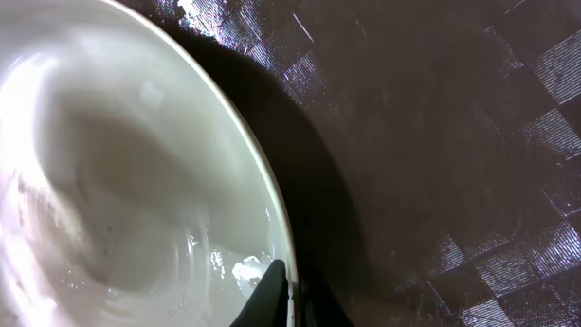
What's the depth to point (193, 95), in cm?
I'd say 9.4 centimetres.
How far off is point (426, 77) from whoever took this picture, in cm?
It's about 8.1 centimetres away.
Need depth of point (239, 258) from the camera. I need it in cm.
10.2 centimetres from the camera.
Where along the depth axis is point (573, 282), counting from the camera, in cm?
Close to 7.8 centimetres.
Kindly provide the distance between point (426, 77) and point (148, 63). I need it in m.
About 0.083 metres apart.
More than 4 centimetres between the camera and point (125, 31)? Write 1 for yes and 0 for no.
1
